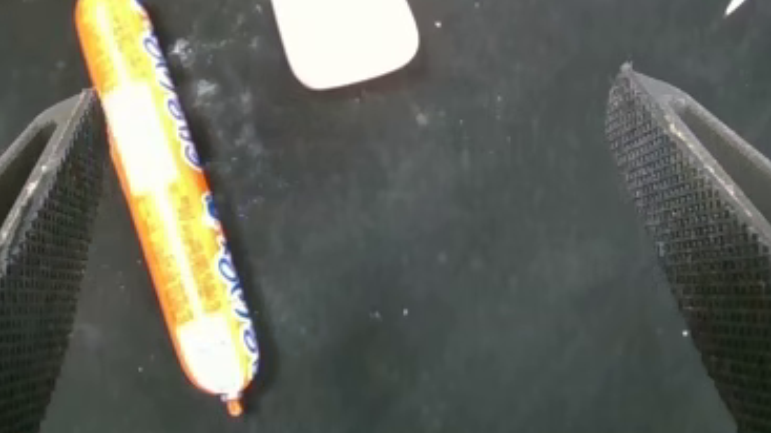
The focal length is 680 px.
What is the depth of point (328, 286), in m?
0.27
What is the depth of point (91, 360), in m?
0.25
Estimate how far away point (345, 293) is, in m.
0.27
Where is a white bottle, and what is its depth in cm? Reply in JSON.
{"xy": [341, 5], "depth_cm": 27.6}
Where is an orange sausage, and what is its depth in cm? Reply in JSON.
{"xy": [154, 152], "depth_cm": 24.7}
